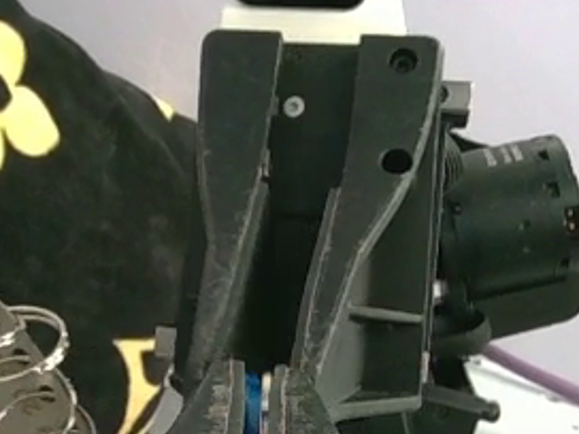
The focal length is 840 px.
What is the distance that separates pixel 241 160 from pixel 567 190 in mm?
142

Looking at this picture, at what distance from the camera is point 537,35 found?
0.707 metres

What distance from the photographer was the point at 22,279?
51.6 cm

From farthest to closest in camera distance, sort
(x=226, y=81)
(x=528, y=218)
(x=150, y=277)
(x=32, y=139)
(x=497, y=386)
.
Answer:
(x=150, y=277), (x=32, y=139), (x=497, y=386), (x=528, y=218), (x=226, y=81)

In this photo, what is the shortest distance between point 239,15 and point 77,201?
0.313 meters

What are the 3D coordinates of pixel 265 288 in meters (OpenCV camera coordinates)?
(-0.007, 0.020, 0.227)

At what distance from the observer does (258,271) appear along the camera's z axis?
0.217m

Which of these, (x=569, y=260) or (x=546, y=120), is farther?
(x=546, y=120)

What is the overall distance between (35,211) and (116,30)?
0.327m

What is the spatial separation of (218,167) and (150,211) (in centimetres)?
40.6

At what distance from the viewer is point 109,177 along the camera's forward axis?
576 mm

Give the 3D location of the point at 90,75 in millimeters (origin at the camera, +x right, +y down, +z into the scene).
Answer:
(-138, -97, 585)

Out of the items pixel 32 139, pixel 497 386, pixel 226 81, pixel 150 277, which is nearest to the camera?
pixel 226 81

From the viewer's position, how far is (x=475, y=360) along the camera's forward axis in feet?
1.173

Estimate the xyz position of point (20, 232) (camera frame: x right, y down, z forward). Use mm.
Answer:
(-166, 10, 509)

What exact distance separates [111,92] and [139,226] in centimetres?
9.8

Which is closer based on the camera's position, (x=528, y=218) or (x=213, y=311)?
(x=213, y=311)

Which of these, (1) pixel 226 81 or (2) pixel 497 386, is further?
(2) pixel 497 386

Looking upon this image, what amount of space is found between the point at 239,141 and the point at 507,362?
19.7 centimetres

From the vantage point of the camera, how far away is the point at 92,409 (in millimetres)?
586

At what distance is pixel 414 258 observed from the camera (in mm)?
222

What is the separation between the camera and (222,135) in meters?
0.220

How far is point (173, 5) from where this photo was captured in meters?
0.786
